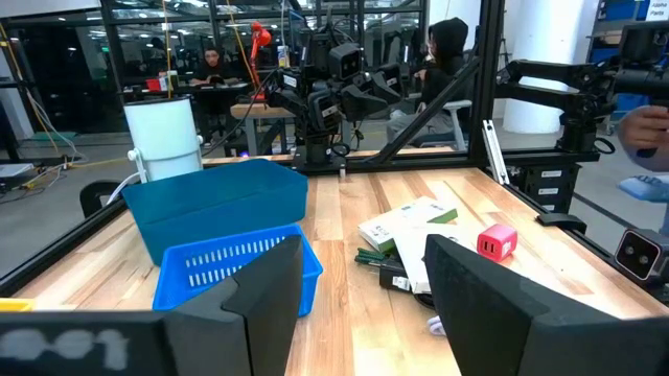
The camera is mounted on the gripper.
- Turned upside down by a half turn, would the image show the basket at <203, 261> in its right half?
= yes
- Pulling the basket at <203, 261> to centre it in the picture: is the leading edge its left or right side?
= right
